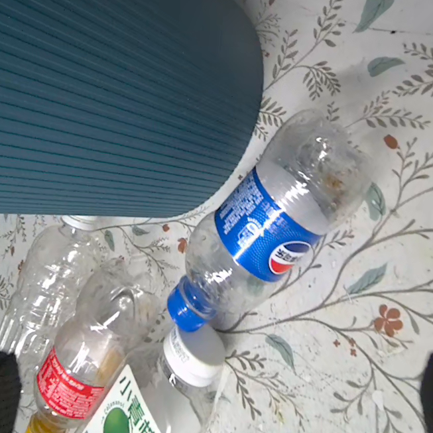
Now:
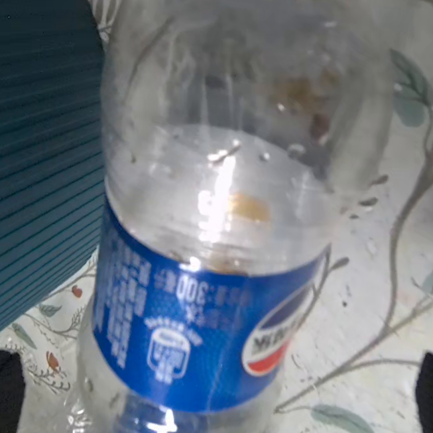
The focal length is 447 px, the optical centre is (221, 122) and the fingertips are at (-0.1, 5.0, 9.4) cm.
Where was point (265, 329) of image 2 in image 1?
[286, 248]
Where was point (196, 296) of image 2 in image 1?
[272, 217]
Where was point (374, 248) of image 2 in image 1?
[335, 265]
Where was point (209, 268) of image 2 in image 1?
[284, 211]
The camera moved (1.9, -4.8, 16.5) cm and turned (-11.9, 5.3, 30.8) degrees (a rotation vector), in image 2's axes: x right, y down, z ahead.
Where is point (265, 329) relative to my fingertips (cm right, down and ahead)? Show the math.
Match in image 1: (286, 248)
Lens distortion: small
Without the rotation = (286, 248) rotated by (11.9, -5.3, -30.8) degrees = (274, 117)
Parallax in y = 117 - 329 = -212 px
Pixels from centre = 117 - 122 = -5 px
Depth = (focal length · move down - pixels from centre · move ahead) / parallax = (447 · (-4.8) - (-5) · 16.5) / (-212) = (-2145.6 - (-82.5)) / (-212) = -2063.1 / (-212) = 9.7 cm
Right of the camera ≈ 1.0 cm
Down from the camera ≈ 4.3 cm
Offset = (right, down, depth) - fingertips = (1.0, 4.3, 9.7) - (-0.1, 5.0, 9.4) = (1.1, -0.7, 0.3) cm
Between the fingers? maybe
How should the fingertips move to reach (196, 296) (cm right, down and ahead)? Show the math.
Match in image 1: (272, 217)
Lens distortion: small
Without the rotation = (272, 217) rotated by (11.9, -5.3, -30.8) degrees = (248, 99)
Parallax in y = 99 - 296 = -197 px
Pixels from centre = 99 - 122 = -23 px
Depth = (focal length · move down - pixels from centre · move ahead) / parallax = (447 · (-4.8) - (-23) · 16.5) / (-197) = (-2145.6 - (-379.5)) / (-197) = -1766.1 / (-197) = 9.0 cm
Right of the camera ≈ -0.5 cm
Down from the camera ≈ 3.3 cm
Offset = (right, down, depth) - fingertips = (-0.5, 3.3, 9.0) - (-0.1, 5.0, 9.4) = (-0.4, -1.7, -0.4) cm
Between the fingers? maybe
